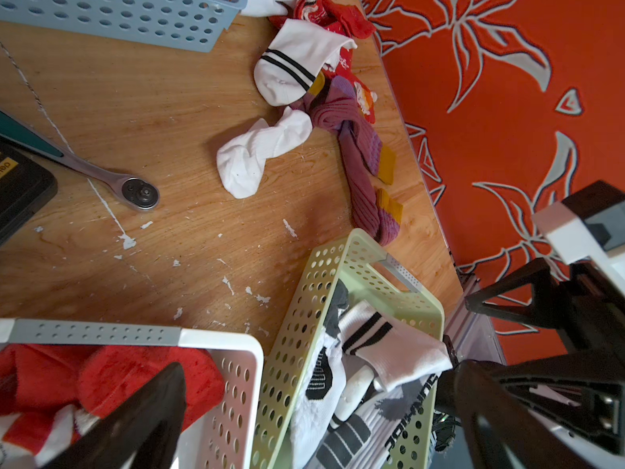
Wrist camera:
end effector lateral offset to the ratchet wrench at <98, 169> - 189 mm to the left.
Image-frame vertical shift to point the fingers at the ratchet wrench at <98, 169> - Up.
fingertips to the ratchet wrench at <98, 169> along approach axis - 161 mm.
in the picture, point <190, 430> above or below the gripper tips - Below.
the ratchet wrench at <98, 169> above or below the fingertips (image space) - Above.
